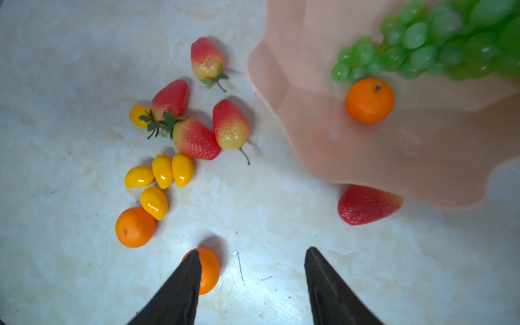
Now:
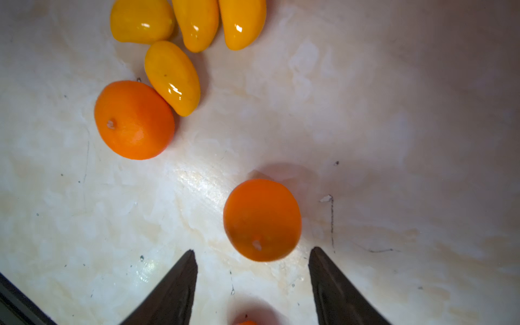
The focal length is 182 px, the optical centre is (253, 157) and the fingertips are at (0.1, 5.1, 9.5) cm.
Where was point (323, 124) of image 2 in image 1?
[227, 213]
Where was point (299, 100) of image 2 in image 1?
[215, 203]
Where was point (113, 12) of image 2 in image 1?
[126, 177]
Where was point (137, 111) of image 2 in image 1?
[136, 223]
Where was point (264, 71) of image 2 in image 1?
[197, 191]
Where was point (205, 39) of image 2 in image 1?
[167, 183]
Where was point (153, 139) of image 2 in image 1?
[144, 236]
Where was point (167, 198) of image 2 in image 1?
[152, 268]
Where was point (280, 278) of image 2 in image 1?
[219, 308]
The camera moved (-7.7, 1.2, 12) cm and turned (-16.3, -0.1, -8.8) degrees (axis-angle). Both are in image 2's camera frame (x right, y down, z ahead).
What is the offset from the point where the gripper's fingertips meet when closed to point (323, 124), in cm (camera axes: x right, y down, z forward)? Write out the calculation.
In image 1: (227, 213)
Lens distortion: small
Without the rotation = (227, 213) rotated by (16.3, 0.1, 8.8) degrees = (224, 155)
Parallax in x = 224 - 323 = -99 px
Pixels from centre = 224 - 253 = -29 px
Depth = (focal length * move right - pixels from centre * move ahead) / parallax = (182 * (-7.7) - (-29) * 12) / (-99) = (-1401.4 - (-348)) / (-99) = -1053.4 / (-99) = 10.6 cm
Right of the camera = (x - centre x) * depth / focal length = (323 - 253) * 10.6 / 182 = 4.1 cm
Down from the camera = (y - centre y) * depth / focal length = (124 - 157) * 10.6 / 182 = -1.9 cm
From the fingertips = (right, down, depth) - fingertips = (4.1, -1.9, 10.6) - (0.1, 5.1, 9.5) = (4.0, -7.0, 1.1) cm
Is that point where the fingertips would close? no
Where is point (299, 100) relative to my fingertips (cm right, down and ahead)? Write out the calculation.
In image 1: (215, 203)
Lens distortion: small
Without the rotation = (215, 203) rotated by (16.3, 0.1, 8.8) degrees = (214, 144)
Parallax in x = 214 - 299 = -85 px
Pixels from centre = 214 - 253 = -39 px
Depth = (focal length * move right - pixels from centre * move ahead) / parallax = (182 * (-7.7) - (-39) * 12) / (-85) = (-1401.4 - (-468)) / (-85) = -933.4 / (-85) = 11.0 cm
Right of the camera: about 2.8 cm
Down from the camera: about -3.2 cm
From the fingertips = (right, down, depth) - fingertips = (2.8, -3.2, 11.0) - (0.1, 5.1, 9.5) = (2.7, -8.3, 1.5) cm
Is that point where the fingertips would close? no
